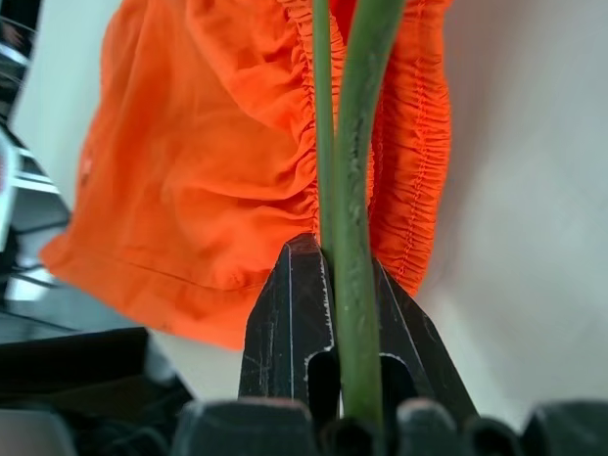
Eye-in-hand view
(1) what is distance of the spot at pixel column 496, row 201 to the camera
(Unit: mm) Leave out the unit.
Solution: 141
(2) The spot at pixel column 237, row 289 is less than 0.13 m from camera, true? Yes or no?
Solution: no
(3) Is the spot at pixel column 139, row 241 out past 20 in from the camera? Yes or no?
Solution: no
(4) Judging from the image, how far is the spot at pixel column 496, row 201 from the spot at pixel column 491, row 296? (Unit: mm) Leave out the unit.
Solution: 35
